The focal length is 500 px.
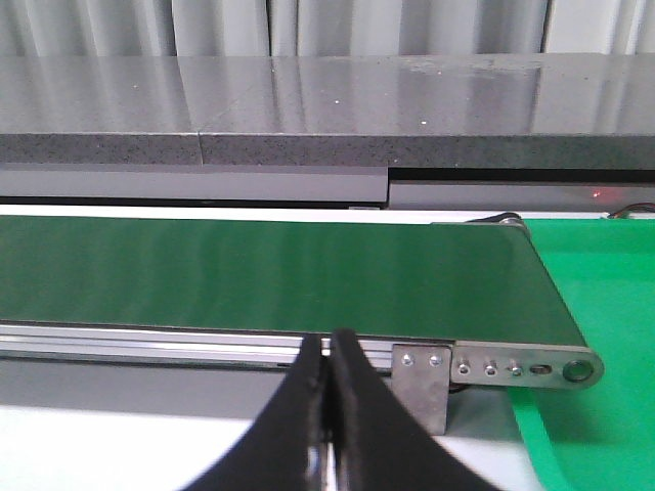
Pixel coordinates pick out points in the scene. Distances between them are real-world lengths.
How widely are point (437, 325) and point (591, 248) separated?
283 millimetres

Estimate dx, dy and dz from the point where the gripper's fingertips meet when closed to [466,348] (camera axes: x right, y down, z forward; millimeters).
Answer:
(77, 33, 169)

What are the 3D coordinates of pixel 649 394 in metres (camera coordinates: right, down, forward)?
(0.217, 0.107, 0.338)

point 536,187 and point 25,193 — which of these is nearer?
point 536,187

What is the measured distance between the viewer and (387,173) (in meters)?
0.601

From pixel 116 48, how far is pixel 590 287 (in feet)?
3.863

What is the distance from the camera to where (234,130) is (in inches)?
23.43

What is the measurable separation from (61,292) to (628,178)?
1.941ft

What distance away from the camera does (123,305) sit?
1.076 feet

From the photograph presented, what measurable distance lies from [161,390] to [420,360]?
18.6 centimetres

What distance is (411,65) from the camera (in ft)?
3.155

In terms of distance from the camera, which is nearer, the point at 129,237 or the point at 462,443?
the point at 462,443

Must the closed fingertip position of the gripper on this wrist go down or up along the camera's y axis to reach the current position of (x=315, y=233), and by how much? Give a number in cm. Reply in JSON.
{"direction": "up", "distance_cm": 3.2}

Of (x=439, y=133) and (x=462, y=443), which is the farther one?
(x=439, y=133)

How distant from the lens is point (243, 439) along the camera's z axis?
0.074 metres

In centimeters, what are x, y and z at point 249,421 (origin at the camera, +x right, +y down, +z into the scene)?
(-4.9, 12.3, 33.1)

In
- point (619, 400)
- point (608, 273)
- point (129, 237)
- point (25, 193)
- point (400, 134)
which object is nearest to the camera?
point (619, 400)

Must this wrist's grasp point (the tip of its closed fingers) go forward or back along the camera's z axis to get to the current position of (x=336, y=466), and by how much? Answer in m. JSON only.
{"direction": "back", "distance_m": 0.022}

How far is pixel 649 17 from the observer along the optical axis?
1.040m

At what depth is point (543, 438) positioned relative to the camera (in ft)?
0.922

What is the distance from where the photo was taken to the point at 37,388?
361mm

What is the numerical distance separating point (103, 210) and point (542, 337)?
1.745ft

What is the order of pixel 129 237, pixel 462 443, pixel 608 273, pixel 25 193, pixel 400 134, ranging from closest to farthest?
1. pixel 462 443
2. pixel 129 237
3. pixel 608 273
4. pixel 400 134
5. pixel 25 193

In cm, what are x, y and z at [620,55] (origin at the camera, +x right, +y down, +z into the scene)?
(60.2, -36.1, 103.2)

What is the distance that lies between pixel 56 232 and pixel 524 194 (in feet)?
1.626

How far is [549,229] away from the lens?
0.502 meters

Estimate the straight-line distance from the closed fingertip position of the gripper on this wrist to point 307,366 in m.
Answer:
0.023
